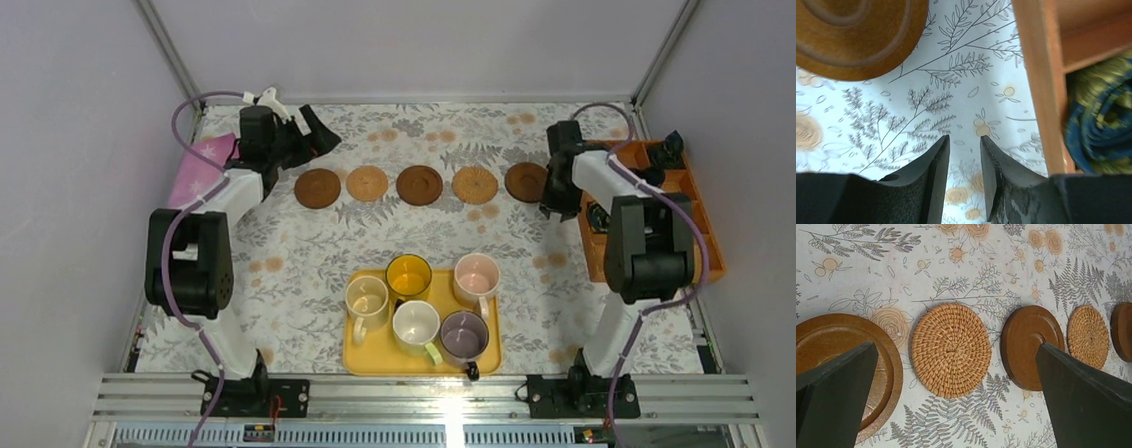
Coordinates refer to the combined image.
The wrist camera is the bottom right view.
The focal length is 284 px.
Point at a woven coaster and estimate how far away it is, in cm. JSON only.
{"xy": [950, 308], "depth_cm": 30.0}
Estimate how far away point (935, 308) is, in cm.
29.1
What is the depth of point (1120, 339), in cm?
47.8
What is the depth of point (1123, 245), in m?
0.553
